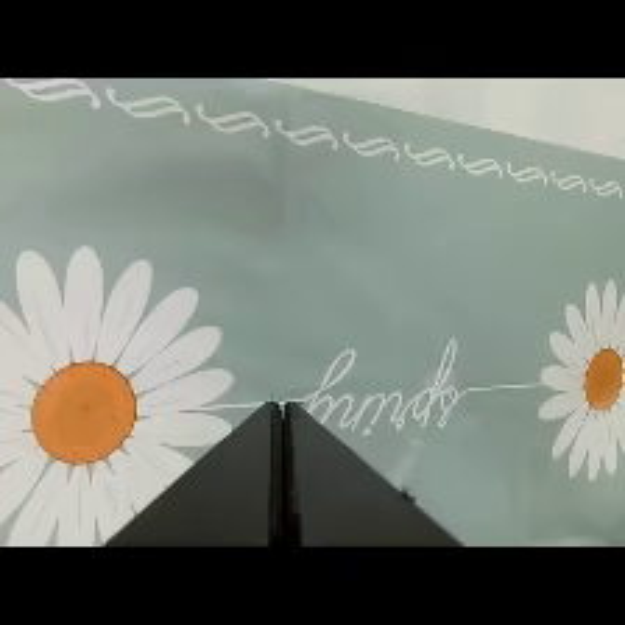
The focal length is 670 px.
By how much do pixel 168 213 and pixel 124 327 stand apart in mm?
47

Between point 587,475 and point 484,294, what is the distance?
144mm

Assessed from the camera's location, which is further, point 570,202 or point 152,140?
point 570,202

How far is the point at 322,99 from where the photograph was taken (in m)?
0.287

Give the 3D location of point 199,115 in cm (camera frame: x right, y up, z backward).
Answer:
(-3.6, 8.0, -25.9)

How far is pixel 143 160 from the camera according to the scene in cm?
25.0

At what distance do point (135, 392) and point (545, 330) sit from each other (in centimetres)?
23.5

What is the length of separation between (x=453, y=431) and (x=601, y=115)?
202 mm

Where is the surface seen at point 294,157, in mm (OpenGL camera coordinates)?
(1, 70, -283)

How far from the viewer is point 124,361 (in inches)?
9.96

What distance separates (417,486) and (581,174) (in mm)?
200

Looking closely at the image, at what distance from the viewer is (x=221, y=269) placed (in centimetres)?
27.0

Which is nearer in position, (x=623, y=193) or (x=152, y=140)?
(x=152, y=140)

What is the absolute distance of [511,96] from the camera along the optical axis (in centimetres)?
34.5

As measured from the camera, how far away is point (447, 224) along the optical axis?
33.0 centimetres

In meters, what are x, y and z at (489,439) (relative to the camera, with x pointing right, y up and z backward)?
(0.106, -0.062, -0.358)

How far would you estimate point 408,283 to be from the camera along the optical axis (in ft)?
1.053

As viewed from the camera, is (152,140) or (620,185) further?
(620,185)

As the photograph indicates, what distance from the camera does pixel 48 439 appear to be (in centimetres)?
24.1

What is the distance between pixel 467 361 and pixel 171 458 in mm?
163

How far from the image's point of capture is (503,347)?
35.8 centimetres
